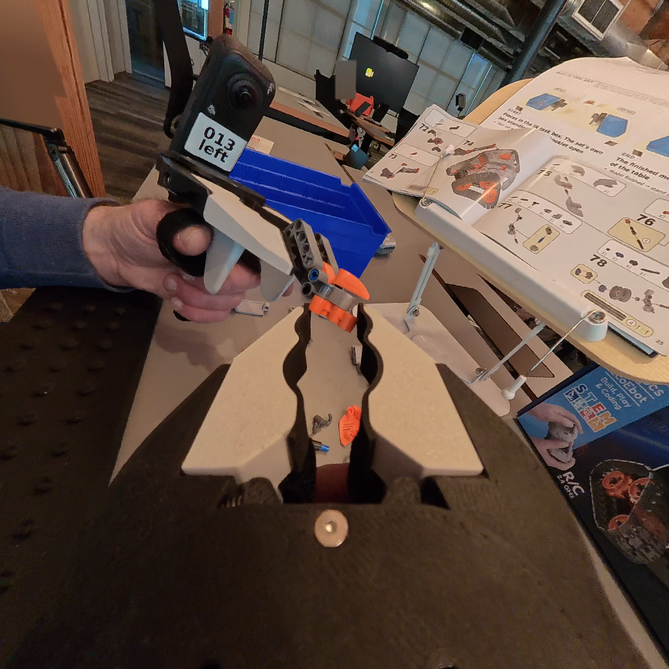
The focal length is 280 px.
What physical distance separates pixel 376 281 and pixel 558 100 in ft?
1.043

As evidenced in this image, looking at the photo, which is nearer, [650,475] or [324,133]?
[650,475]

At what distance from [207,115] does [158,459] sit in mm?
238

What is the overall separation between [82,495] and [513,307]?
2.957m

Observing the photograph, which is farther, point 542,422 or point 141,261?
point 542,422

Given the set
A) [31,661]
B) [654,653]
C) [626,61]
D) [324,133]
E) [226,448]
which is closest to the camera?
[31,661]

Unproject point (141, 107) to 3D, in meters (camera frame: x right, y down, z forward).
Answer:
(-2.353, -2.768, 3.418)

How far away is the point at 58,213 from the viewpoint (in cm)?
23.2

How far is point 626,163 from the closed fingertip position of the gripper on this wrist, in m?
0.336

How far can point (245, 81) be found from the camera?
0.195m

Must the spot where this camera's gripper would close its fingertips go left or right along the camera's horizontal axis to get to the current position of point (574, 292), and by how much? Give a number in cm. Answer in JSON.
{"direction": "right", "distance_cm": 20.4}

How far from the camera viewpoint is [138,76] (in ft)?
14.043

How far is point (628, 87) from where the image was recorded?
302 millimetres

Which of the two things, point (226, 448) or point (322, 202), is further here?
point (322, 202)

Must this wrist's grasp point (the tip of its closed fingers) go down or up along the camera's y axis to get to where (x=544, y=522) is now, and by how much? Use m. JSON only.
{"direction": "down", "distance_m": 0.051}

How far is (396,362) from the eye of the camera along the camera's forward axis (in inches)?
3.71

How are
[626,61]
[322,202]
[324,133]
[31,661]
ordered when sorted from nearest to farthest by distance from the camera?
[31,661] → [626,61] → [322,202] → [324,133]

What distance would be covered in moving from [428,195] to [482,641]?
34.2 cm

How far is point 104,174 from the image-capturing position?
2039 millimetres

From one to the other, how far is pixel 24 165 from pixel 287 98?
1.799m

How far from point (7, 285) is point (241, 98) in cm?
26.6

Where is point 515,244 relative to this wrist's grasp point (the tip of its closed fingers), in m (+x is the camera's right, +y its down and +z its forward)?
(0.169, -0.070, 0.112)

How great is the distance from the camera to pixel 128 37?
4.018 metres

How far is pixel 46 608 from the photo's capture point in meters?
0.136

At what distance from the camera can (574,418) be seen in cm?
31.3

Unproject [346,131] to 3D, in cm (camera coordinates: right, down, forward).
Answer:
(6.8, -118.4, 163.7)

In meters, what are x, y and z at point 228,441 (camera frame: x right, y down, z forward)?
(-0.026, 0.026, 0.068)
